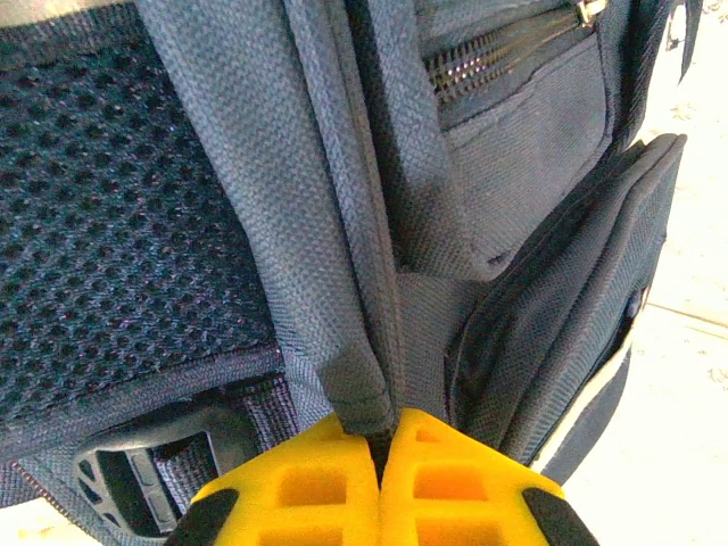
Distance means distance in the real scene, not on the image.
Q1. Give me the direct distance from point (x=124, y=479) to point (x=257, y=146). Reply in plain English.
A1. It's about 8.1 centimeters.

Q2. Tell me how far into the scene point (x=168, y=42) sits, measured from the camera. Reply in plain English.
A2. 6.5 centimeters or so.

Q3. dist point (x=168, y=42) to point (x=171, y=324)? Reply in plain English.
A3. roughly 5.6 centimeters

Q4. Report the depth difference of point (x=262, y=391) with respect to point (x=257, y=146). Reply in plain English.
A4. 3.7 centimeters, approximately.

Q5. What's the depth to point (x=124, y=479)? Reply in plain English.
A5. 9.9 centimeters.

Q6. Depth of point (x=366, y=71) from the viewer? Reply in plain English.
A6. About 7.8 centimeters.

Q7. Which is nearer to the camera, would you say: point (x=171, y=324) or point (x=308, y=92)? Reply in plain English.
A7. Should be point (x=308, y=92).

